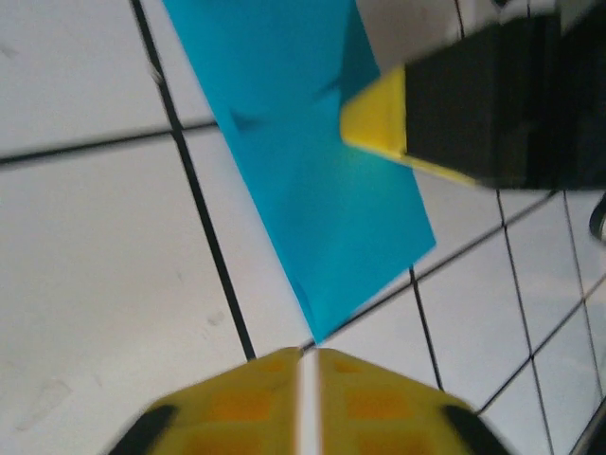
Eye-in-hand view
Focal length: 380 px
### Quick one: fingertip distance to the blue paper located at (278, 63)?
Approximately 12.5cm.

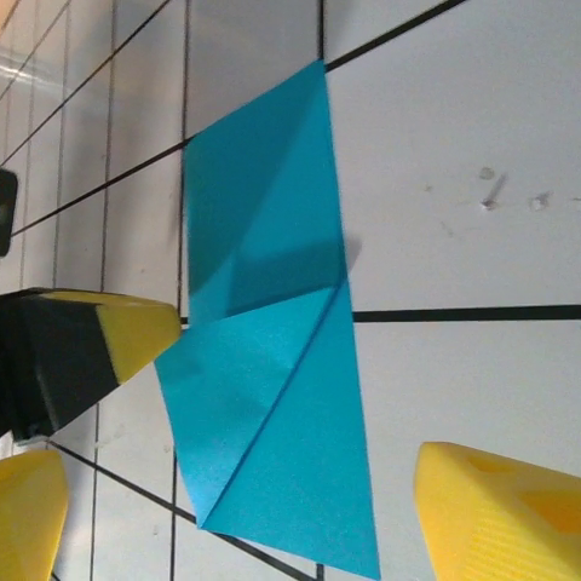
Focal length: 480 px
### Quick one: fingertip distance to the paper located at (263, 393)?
Approximately 11.3cm.

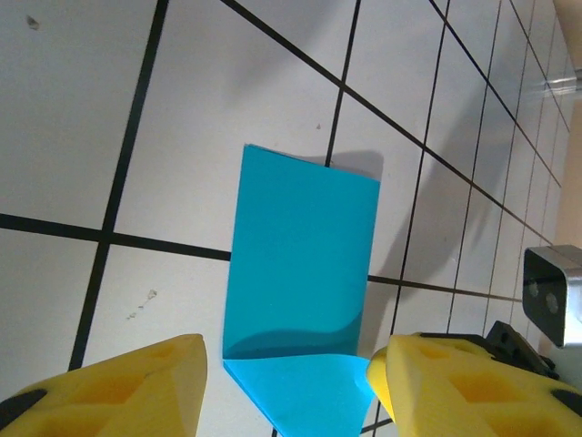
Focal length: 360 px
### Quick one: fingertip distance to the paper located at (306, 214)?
Approximately 9.7cm.

